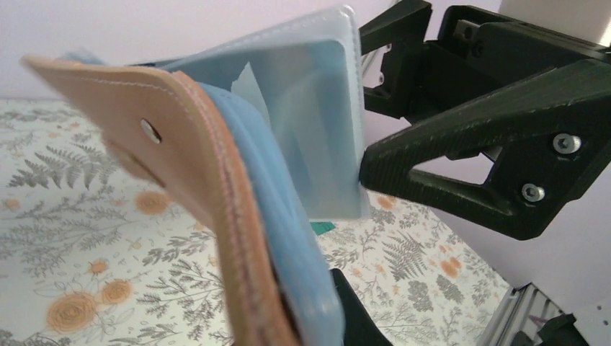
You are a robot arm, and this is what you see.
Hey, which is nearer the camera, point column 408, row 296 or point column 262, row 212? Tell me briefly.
Point column 262, row 212 is nearer the lens.
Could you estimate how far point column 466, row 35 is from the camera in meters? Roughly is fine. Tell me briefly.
It's about 0.16 m away.
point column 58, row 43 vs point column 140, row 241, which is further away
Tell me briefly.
Point column 58, row 43 is further away.
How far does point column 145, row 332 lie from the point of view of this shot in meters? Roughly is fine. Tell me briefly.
Maybe 0.33 m.
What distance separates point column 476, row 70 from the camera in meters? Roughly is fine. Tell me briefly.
Point column 476, row 70 sits about 0.15 m away.
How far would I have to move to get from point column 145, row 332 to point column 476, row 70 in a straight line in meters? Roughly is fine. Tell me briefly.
About 0.38 m, straight-line.
